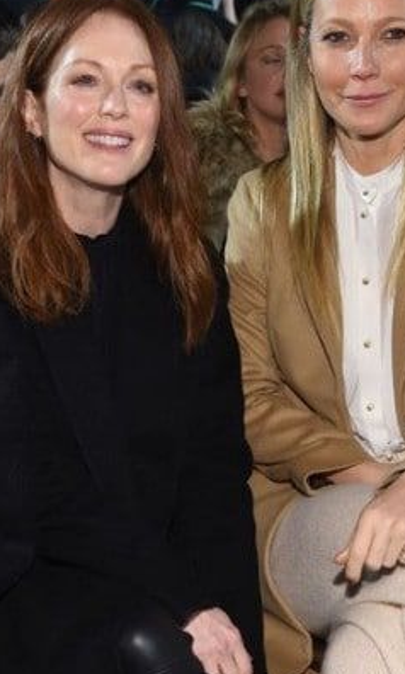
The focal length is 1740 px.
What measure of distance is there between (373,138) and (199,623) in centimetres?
87

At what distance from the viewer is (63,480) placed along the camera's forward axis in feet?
8.13

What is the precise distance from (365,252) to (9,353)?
0.78m

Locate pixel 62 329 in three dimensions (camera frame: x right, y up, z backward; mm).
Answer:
(-201, 11, -2493)

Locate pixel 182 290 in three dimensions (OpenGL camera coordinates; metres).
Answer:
(-0.03, 0.07, -2.65)

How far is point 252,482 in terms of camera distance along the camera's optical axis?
2.81 meters

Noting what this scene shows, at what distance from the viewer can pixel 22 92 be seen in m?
2.61

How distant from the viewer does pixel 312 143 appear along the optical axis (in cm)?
284

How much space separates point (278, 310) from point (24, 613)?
2.23ft

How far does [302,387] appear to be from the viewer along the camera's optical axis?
2.79m

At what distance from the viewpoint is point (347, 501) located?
2.58 m

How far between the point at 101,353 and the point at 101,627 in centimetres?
42

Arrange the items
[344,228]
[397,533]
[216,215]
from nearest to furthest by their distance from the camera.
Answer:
[397,533], [344,228], [216,215]

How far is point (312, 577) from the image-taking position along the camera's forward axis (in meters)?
2.59

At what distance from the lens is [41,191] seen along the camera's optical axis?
258 cm

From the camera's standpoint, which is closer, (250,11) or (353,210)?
(353,210)

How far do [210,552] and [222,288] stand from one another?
42cm

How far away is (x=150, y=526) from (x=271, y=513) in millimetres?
304

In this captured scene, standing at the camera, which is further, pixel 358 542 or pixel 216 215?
pixel 216 215

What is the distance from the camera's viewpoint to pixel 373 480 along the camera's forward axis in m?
2.64

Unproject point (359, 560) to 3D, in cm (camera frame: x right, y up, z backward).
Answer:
(22, -31, -239)

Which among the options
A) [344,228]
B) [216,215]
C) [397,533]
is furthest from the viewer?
[216,215]
